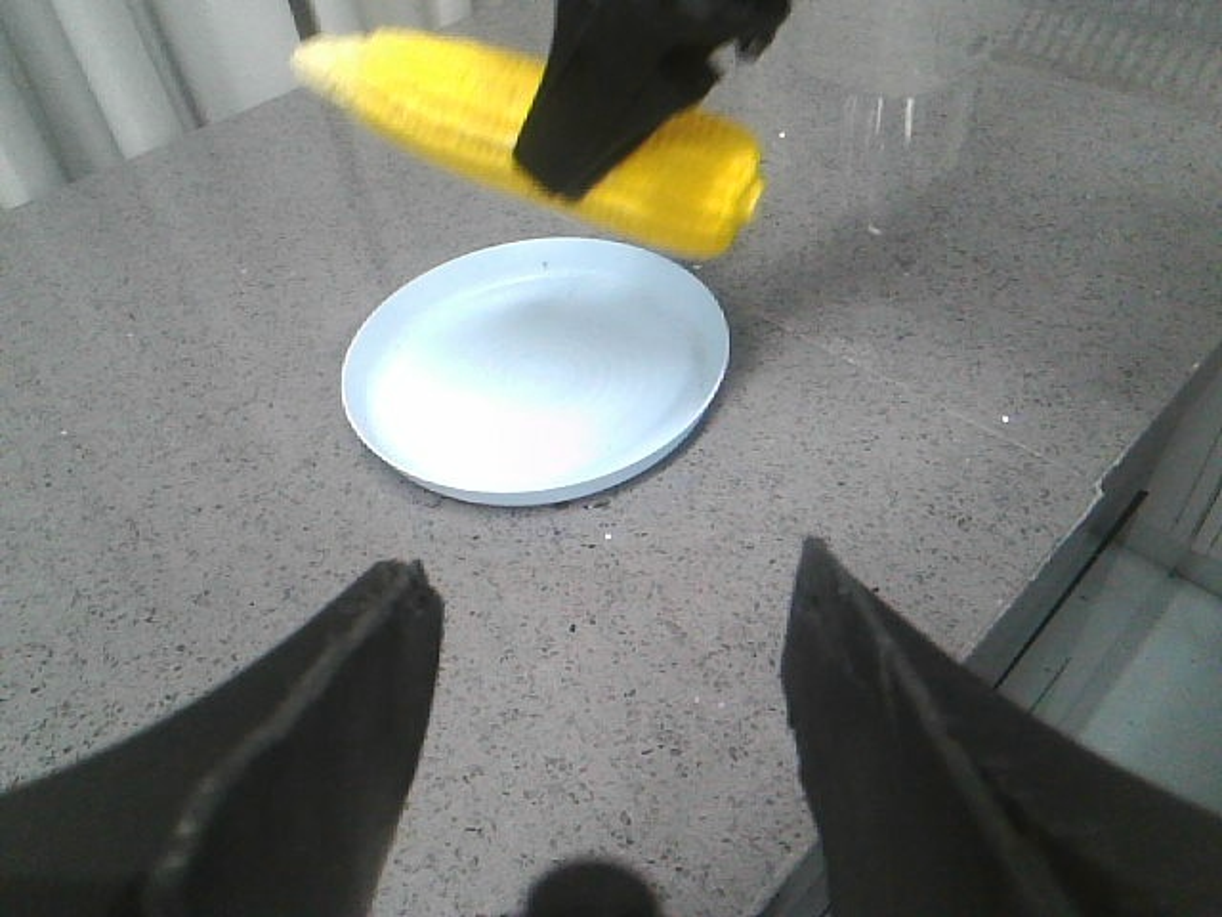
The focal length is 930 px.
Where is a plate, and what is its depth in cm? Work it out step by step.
Position in the image: (537, 371)
Opposite edges: (342, 372), (724, 372)
Apparent size = 724 − 342 = 382 px
Actual size ≈ 18.0 cm
Depth = focal length × actual size / apparent size = 930 × 18.0 / 382 = 43.8 cm
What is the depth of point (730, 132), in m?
0.324
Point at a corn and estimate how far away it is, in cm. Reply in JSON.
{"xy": [447, 96], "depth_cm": 33.2}
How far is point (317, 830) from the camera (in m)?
0.085
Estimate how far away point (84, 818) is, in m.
0.065
